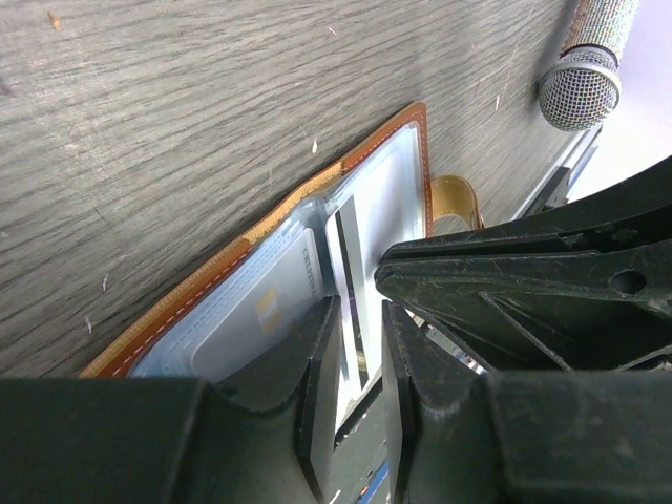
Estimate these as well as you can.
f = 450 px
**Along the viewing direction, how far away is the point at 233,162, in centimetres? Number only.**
11.6

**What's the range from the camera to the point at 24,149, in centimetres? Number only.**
8.0

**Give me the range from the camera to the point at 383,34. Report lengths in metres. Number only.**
0.151

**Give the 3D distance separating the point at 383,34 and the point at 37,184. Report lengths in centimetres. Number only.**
11.5

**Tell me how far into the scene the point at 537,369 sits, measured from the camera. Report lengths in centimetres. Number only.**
16.3

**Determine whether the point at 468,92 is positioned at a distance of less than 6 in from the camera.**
Nope.

